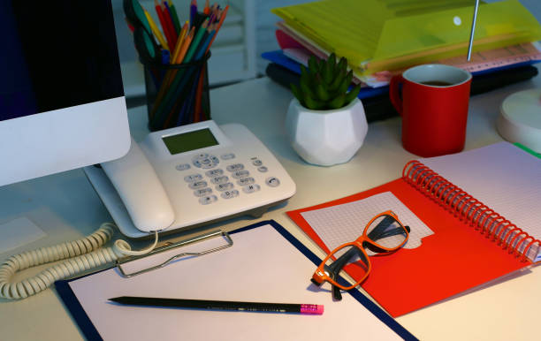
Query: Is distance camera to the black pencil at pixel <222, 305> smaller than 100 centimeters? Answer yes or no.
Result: yes
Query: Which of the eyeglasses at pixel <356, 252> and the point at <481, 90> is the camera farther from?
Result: point at <481, 90>
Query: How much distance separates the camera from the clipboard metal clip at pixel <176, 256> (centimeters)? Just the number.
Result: 81.0
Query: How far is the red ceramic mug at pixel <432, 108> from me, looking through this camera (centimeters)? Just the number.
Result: 96.4
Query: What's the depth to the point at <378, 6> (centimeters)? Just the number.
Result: 116.3
